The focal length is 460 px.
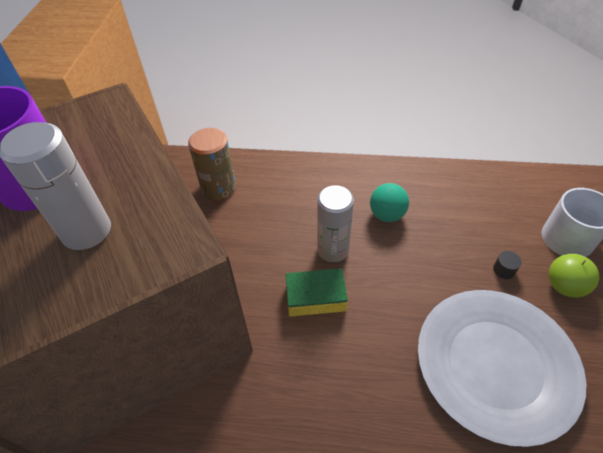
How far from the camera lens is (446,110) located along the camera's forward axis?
248.4 centimetres

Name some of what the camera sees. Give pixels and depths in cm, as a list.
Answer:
- sponge (316,292): 68.8 cm
- can (213,163): 77.6 cm
- plate (502,368): 64.1 cm

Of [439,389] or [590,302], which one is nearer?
[439,389]

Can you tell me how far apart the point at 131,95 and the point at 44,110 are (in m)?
0.119

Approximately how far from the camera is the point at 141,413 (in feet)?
2.018

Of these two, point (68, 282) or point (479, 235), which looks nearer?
point (68, 282)

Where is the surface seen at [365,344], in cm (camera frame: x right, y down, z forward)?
(9.3, 17.1, 67.1)

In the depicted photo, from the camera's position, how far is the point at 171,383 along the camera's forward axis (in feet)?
1.970

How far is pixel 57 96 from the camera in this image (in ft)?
4.985

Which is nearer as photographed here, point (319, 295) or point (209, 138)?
point (319, 295)

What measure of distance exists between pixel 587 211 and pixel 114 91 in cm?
77.1

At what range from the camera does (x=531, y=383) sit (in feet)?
2.059

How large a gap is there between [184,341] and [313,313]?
0.220m

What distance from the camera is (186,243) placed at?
1.615 ft

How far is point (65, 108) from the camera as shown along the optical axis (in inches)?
25.31

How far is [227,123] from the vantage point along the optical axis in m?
2.466

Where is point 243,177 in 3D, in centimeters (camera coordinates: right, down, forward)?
(-11.2, -9.5, 88.8)

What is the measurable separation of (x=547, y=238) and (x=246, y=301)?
50.5cm
